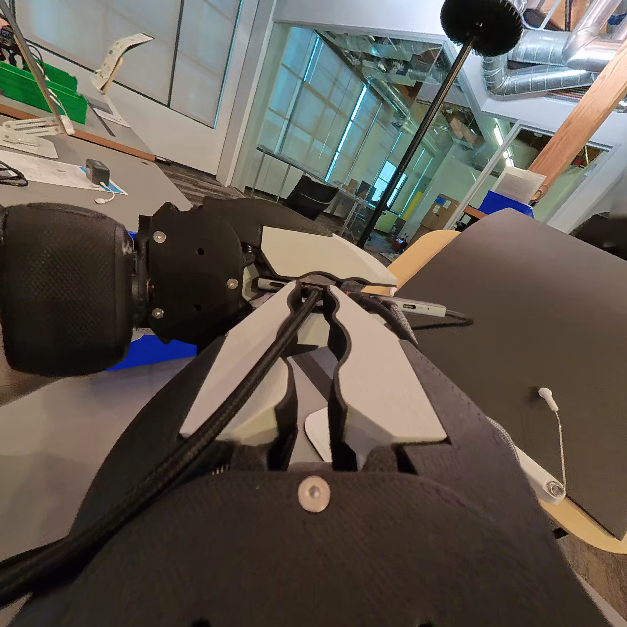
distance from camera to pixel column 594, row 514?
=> Around 8.9 in.
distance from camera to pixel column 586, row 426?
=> Around 10.1 in.
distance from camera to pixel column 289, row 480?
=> Around 2.0 in.
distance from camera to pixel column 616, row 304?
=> Around 12.7 in.
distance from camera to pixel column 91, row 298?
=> Around 2.5 in.
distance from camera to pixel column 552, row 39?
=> Around 90.7 in.
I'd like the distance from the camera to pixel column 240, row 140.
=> It's 177.7 in away.
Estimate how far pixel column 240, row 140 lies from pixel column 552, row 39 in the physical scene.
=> Looks like 159.3 in.
